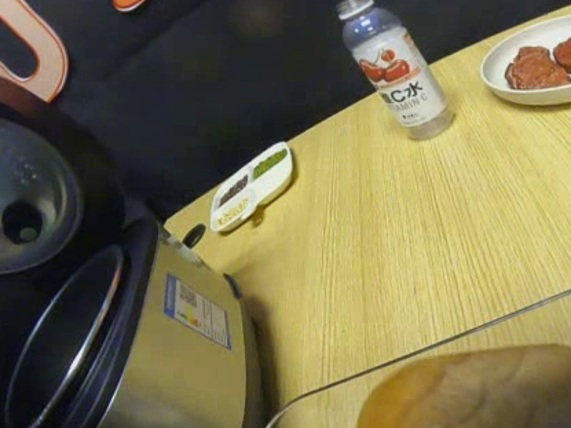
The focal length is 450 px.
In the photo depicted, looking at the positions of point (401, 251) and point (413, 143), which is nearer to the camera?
point (401, 251)

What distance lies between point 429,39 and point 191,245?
53.8 cm

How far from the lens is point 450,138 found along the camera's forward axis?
17.82 inches

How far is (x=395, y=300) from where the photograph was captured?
0.336 meters

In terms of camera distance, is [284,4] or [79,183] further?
[284,4]

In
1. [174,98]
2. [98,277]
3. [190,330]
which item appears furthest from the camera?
[174,98]

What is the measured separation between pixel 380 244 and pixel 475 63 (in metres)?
0.359

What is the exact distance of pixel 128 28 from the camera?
26.24 inches

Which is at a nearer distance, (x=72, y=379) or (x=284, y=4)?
(x=72, y=379)

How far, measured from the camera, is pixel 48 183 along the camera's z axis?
0.347m

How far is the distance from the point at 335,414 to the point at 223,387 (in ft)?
0.255

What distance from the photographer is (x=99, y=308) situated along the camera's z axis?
0.283m

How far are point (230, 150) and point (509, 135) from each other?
56.4 centimetres

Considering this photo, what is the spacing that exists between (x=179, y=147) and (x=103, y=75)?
0.224 metres

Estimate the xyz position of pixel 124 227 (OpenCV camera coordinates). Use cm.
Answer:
(-15.5, 1.3, 40.5)

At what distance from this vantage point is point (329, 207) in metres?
0.512

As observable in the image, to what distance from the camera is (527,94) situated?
1.232 feet

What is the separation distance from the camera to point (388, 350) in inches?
11.95

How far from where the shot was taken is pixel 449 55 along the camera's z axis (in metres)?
0.631

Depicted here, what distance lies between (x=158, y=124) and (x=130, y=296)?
600 mm

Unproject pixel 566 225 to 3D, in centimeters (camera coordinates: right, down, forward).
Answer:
(19.8, 0.8, 27.1)

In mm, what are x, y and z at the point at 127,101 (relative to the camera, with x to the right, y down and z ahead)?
(-307, -232, 772)

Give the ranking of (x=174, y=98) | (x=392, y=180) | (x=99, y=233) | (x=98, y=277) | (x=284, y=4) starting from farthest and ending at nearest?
(x=174, y=98) → (x=284, y=4) → (x=392, y=180) → (x=99, y=233) → (x=98, y=277)
